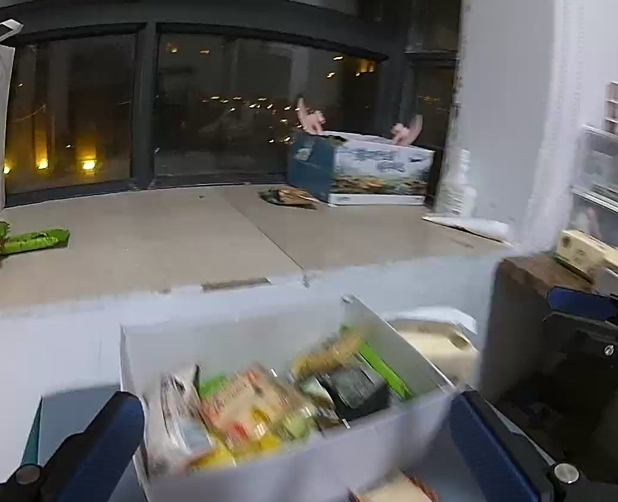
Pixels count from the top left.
For this photo, is the dark packet at column 288, row 196 or the white box at column 281, row 465 closer to the camera? Format: JSON
Answer:
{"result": "white box"}
ok so the point at column 171, row 416 and the long printed box at column 360, row 165, which one is further away from the camera in this shot
Format: JSON
Answer:
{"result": "long printed box at column 360, row 165"}
From where this photo was taken, how far away is the point at column 244, row 145? In cm, please. Format: JSON
Answer:
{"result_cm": 97.1}
Give the depth of the point at column 126, row 93 relative to the camera. In cm, please. Format: JSON
Answer:
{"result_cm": 77.6}
How much distance separates the camera from the point at column 154, row 451? In cm, please. Format: JSON
Answer:
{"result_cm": 26.4}
Quick one: depth of the point at column 372, row 336? In cm, please. Format: JSON
Answer:
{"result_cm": 43.8}
Report the point-to-point distance between the white box at column 281, row 465 and the dark packet at column 288, row 196. In cm, please. Format: JSON
Answer:
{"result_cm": 61.9}
